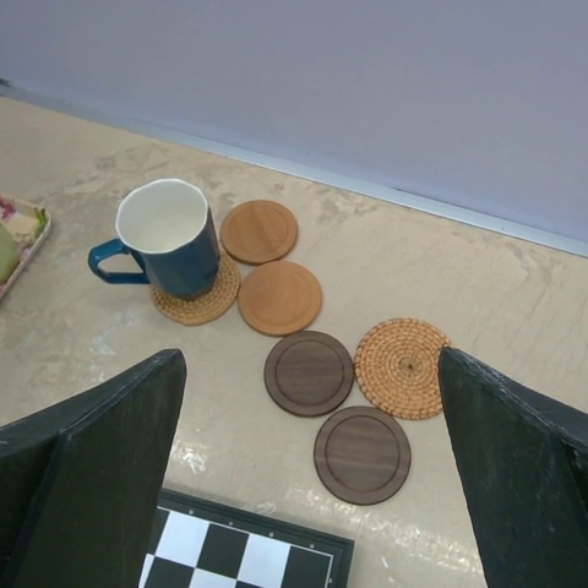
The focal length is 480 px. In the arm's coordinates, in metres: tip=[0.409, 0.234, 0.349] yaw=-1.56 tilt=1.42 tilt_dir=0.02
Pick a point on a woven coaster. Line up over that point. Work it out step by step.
Woven coaster: at (202, 303)
Where the gripper would land: (317, 509)
Gap right in the image ≈ -0.124 m
Gap up in the image ≈ 0.203 m
Image right, in the arm's axes = (cos(yaw), sin(yaw)) = (cos(-1.56), sin(-1.56)) = (0.011, -1.000)
Image up, in the arm's axes = (-sin(yaw), cos(yaw)) = (1.000, 0.011)
Move = gap right × image right + gap up × image up = -0.124 × (0.011, -1.000) + 0.203 × (1.000, 0.011) = (0.202, 0.126) m
New position = tip + move = (0.409, 0.234) + (0.202, 0.126) = (0.611, 0.360) m
Length of the move = √(0.202² + 0.126²) = 0.238 m
Lined up to begin with (within 0.02 m)? 0.238 ≥ 0.02, so no
